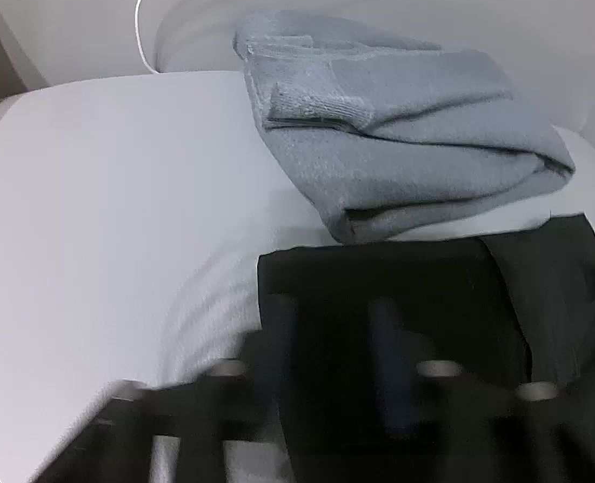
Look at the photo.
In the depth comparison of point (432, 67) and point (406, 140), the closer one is point (406, 140).
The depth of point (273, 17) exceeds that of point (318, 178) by 3.4 inches.
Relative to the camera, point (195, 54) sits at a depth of 11.1 inches.
